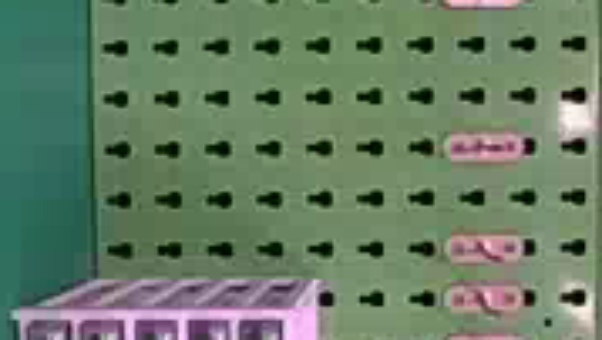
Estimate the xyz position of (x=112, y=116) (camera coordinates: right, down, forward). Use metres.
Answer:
(-0.180, -0.053, 0.744)

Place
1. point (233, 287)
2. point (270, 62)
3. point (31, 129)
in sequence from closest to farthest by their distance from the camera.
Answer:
point (31, 129) → point (233, 287) → point (270, 62)

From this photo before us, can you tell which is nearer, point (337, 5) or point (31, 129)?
point (31, 129)

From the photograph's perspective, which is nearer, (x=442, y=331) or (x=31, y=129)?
(x=31, y=129)

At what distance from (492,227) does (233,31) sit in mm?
316

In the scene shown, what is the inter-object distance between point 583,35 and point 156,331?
0.470 metres

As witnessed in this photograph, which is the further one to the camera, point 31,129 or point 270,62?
point 270,62

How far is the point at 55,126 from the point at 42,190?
60 mm

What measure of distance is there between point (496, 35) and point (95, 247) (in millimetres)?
443

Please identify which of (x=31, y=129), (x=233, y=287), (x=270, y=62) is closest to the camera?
(x=31, y=129)

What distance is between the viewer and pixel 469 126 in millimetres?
694

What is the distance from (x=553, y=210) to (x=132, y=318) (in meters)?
0.394

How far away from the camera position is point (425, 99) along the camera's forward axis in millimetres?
729

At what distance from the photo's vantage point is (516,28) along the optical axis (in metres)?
0.683

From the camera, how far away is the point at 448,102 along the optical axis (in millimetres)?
696

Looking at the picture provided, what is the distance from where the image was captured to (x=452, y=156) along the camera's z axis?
2.280ft

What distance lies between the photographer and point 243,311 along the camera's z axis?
1.902 feet

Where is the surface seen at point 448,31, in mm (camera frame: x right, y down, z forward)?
(145, -134, 694)

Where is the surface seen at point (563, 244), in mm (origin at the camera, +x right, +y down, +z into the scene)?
(269, 76, 715)

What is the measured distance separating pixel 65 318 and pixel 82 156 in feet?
0.599

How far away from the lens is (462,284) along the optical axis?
700mm

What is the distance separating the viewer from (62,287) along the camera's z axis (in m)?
0.685

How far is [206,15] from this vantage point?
728 millimetres
